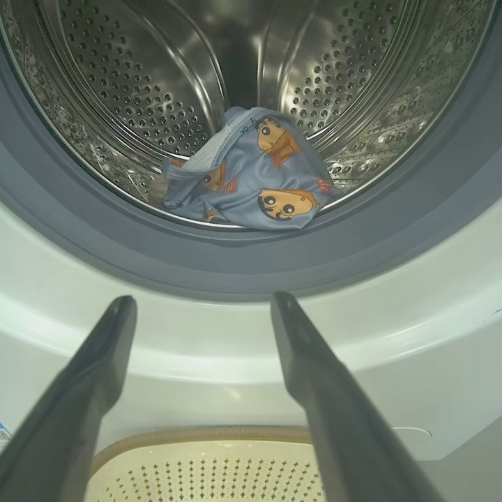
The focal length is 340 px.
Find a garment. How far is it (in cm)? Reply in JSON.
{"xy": [254, 183], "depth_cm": 27.5}
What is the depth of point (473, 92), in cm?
18.7
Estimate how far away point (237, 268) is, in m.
0.229
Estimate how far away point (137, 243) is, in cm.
21.8
